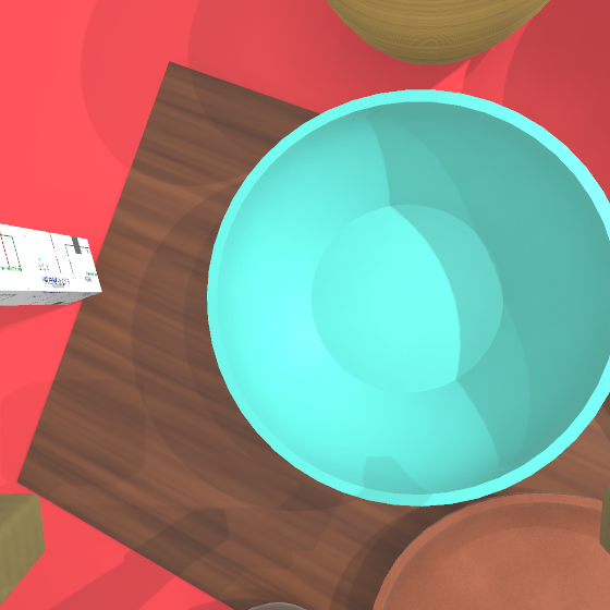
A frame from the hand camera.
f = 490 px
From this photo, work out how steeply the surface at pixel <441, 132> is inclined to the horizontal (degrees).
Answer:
63°.
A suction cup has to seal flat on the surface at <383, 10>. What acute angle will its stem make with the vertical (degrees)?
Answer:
87°.
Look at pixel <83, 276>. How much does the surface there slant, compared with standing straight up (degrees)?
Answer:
0°.
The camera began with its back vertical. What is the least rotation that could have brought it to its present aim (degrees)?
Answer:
77°.
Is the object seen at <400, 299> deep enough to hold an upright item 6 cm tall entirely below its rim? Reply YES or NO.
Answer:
NO.
